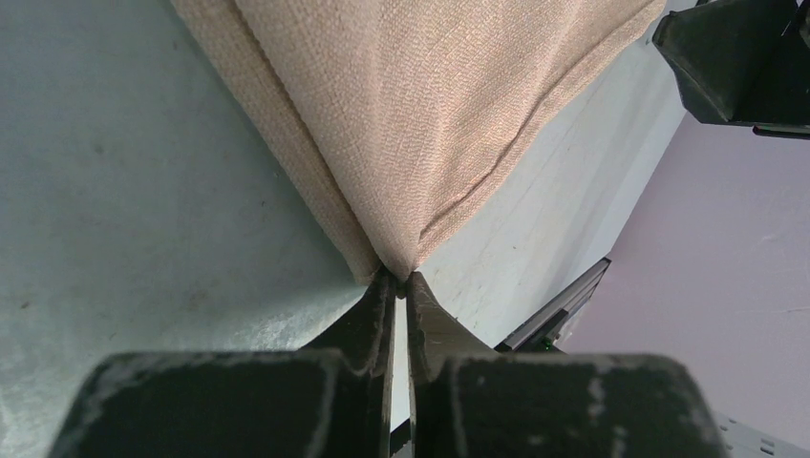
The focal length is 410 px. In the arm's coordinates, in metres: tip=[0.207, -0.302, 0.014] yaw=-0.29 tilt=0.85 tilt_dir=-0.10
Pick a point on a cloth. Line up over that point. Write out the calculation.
Cloth: pixel (400, 93)
Spot straight below the gripper: (387, 269)
Error right in the image ≈ 0.000 m
Error up in the image ≈ 0.070 m
Image right, in the arm's axes = (cos(yaw), sin(yaw)) = (cos(-0.29), sin(-0.29)) = (0.958, -0.286)
Image up, in the arm's axes = (-sin(yaw), cos(yaw)) = (0.286, 0.958)
Move = error right × image right + error up × image up = 0.000 × (0.958, -0.286) + 0.070 × (0.286, 0.958) = (0.020, 0.067) m
Target = tip + move = (0.207, -0.302) + (0.020, 0.067) = (0.227, -0.235) m
Distance to move = √(0.020² + 0.067²) = 0.070 m
Lined up to begin with (within 0.02 m)? 0.070 ≥ 0.02, so no
